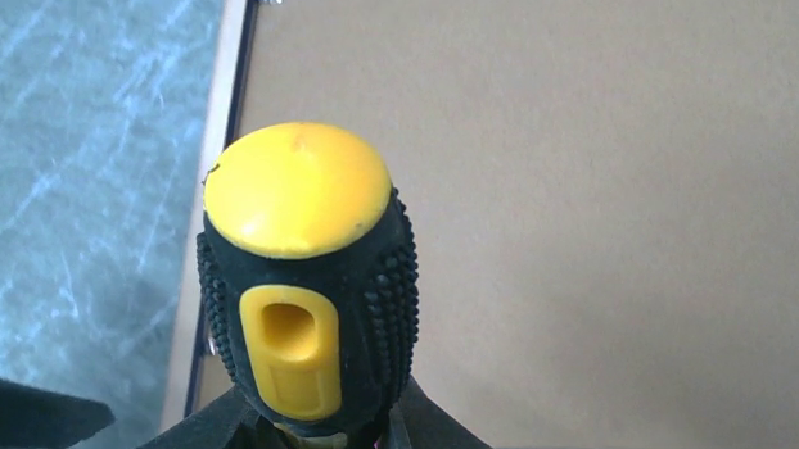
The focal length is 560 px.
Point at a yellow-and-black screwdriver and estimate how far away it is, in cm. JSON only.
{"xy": [307, 241], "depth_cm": 6.3}
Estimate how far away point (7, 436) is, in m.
0.281
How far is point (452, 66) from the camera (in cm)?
26.3
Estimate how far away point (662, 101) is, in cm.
23.1
